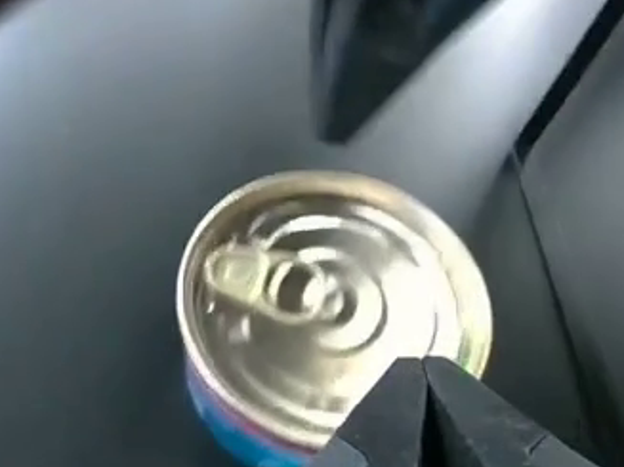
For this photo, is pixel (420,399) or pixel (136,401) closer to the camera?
pixel (420,399)
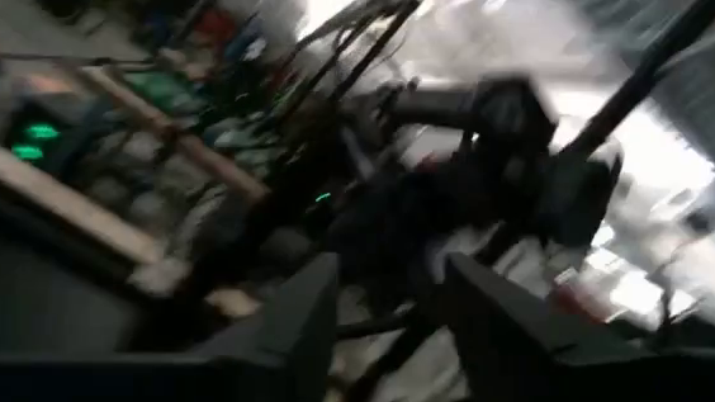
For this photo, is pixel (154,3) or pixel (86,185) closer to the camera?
pixel (86,185)
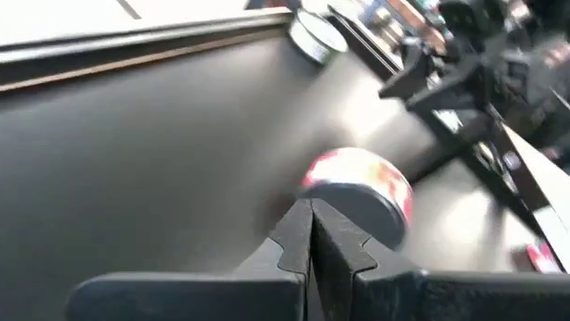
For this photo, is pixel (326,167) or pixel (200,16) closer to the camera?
pixel (326,167)
